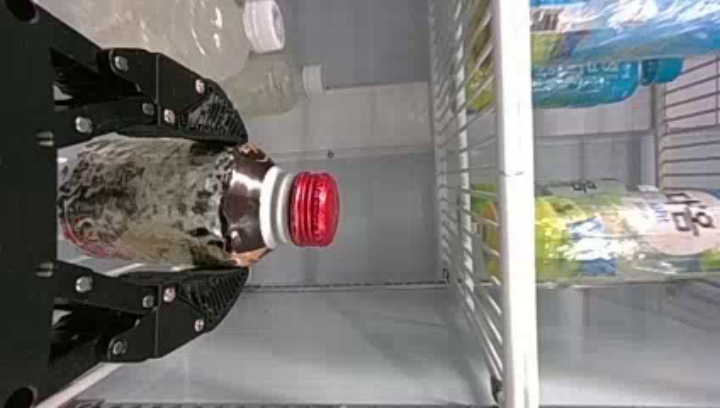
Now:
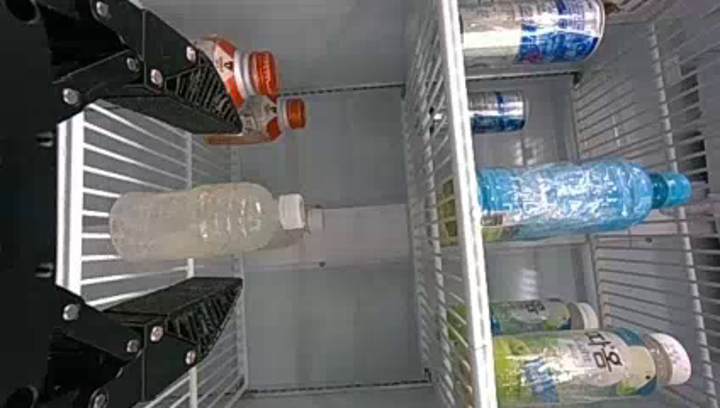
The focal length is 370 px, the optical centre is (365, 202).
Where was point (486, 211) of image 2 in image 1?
[535, 8]
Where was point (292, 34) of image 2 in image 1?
out of view
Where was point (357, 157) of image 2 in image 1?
[371, 25]
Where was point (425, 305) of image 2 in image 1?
[446, 197]
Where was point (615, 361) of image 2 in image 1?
[705, 223]
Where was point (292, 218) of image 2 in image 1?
[265, 34]
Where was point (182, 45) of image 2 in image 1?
moved
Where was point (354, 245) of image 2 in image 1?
[366, 131]
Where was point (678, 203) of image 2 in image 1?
out of view
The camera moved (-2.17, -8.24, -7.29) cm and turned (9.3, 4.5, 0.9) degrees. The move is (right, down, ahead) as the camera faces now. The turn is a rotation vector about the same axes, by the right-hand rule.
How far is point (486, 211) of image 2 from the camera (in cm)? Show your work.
Same point in image 1: (535, 8)
Lens distortion: small
With the camera's turn undone = (535, 8) rotated by (-9.3, -4.5, -0.9) degrees = (489, 82)
Disparity in y = 82 - 211 = -129 px
Pixels from centre = 82 - 202 = -120 px
Depth = (focal length * move down - pixels from centre * move ahead) / disparity = (370 * (-8.24) - (-120) * (-7.29)) / (-129) = (-3048.8 - 874.8) / (-129) = -3923.6 / (-129) = 30.4 cm
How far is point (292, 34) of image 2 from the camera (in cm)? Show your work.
Same point in image 1: out of view, so can't triangulate
Depth by eye ~ 44.0 cm
